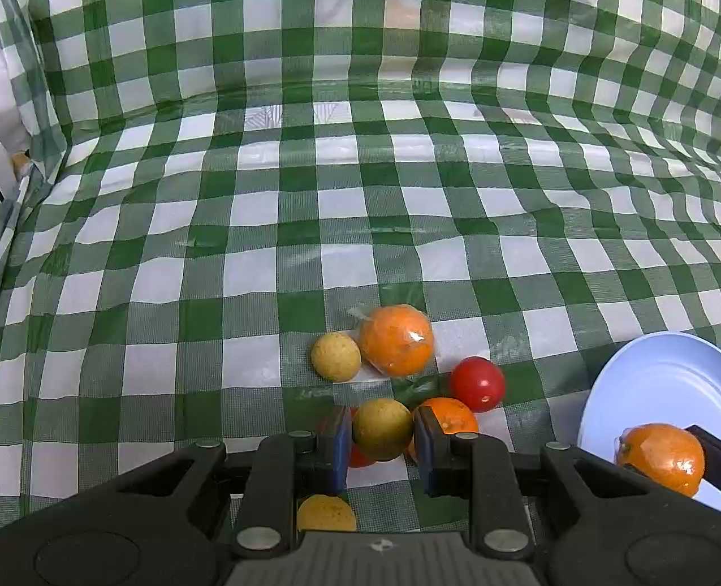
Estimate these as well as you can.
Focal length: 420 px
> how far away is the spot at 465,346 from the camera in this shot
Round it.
It's about 9 in away.
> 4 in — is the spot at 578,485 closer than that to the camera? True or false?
True
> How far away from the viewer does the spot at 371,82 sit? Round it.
Looks like 14 in.
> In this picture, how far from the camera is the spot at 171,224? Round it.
I'd say 11 in.
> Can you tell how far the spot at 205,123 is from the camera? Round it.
About 13 in from the camera.
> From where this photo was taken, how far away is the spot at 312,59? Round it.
Estimated at 13 in.
